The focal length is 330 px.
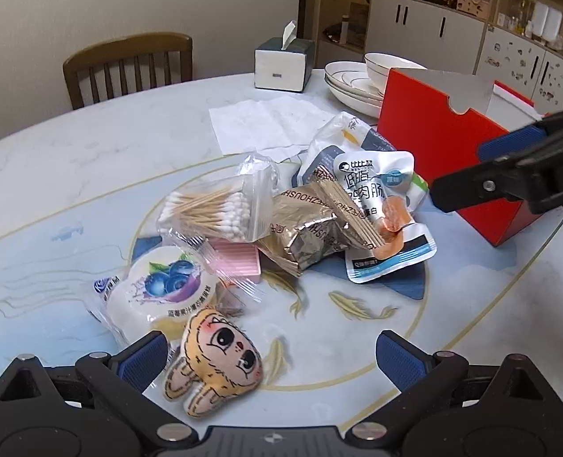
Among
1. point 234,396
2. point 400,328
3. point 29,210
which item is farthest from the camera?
point 29,210

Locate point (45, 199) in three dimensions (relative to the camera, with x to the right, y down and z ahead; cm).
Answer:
(-25.7, -3.7, 29.7)

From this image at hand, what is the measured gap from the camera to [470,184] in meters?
0.135

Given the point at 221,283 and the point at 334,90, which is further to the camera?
the point at 334,90

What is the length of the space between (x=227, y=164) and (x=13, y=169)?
30.8 cm

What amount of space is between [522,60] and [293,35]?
66.20 inches

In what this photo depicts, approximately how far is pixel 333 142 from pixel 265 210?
0.357ft

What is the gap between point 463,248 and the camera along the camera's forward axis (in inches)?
11.05

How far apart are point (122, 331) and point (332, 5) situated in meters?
3.233

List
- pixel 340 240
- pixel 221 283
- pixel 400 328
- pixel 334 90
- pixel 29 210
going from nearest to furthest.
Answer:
pixel 221 283 < pixel 400 328 < pixel 340 240 < pixel 29 210 < pixel 334 90

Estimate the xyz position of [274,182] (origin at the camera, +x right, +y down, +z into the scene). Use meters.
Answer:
(-0.006, -0.041, 0.294)

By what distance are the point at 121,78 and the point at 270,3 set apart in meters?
0.640

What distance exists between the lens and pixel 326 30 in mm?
2696

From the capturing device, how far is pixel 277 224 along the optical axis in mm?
230

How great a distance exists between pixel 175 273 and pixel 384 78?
1.331 ft

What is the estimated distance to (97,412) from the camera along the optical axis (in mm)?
56

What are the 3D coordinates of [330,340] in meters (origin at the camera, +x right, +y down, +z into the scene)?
(0.032, 0.072, 0.206)

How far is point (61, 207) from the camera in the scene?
288 mm

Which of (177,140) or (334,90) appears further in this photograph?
(334,90)

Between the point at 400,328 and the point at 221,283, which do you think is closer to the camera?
the point at 221,283

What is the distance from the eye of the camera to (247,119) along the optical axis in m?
0.430

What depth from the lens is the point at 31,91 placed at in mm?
819

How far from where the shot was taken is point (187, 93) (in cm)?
51.6
